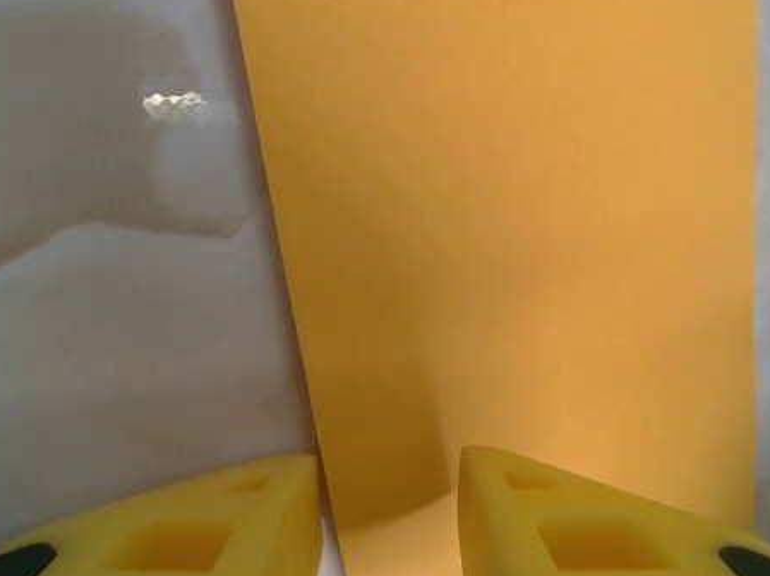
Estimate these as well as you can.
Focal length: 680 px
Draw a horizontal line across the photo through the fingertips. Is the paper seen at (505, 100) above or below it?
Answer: above
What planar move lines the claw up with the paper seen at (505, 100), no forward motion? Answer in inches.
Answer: right by 0.6 / up by 1.8
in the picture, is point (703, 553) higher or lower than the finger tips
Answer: lower
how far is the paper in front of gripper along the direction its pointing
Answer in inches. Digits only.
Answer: 1.0
